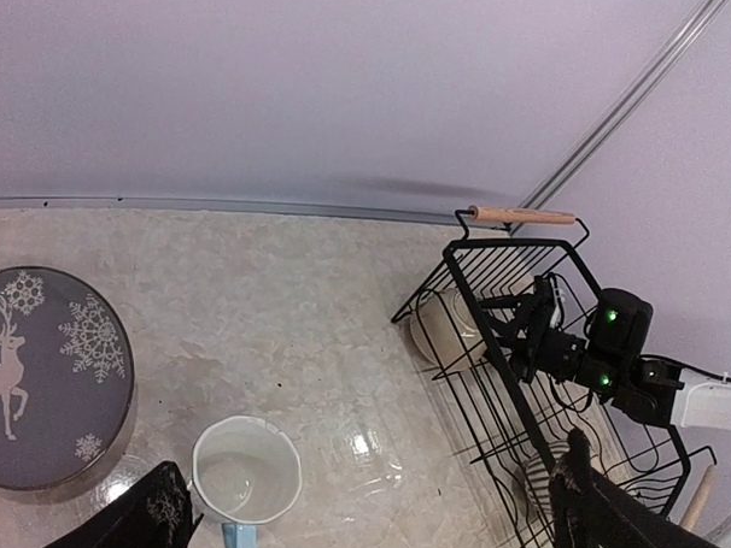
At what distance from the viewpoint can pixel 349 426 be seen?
0.455 metres

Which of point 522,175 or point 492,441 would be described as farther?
point 522,175

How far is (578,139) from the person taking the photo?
75.6cm

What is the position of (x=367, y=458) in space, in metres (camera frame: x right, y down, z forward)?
(0.002, 0.204, 0.441)

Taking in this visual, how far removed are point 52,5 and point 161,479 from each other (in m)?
0.435

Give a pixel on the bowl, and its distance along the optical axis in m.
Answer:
(444,329), 0.537 m

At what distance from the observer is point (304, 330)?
0.506 metres

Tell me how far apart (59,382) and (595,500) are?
0.393 meters

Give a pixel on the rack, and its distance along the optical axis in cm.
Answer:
[524,214], 51.8 cm

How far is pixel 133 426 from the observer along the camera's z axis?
1.133ft

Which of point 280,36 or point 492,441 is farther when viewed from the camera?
point 492,441

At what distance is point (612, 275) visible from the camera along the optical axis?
0.745 m

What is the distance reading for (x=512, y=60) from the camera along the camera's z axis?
53.8 cm

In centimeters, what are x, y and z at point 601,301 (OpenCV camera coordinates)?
(27.1, 3.2, 43.8)

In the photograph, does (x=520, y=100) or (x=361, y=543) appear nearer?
(x=361, y=543)

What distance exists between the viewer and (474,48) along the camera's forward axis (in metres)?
0.503

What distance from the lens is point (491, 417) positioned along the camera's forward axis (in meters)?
0.557

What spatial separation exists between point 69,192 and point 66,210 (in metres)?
0.043

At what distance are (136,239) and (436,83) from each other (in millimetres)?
439
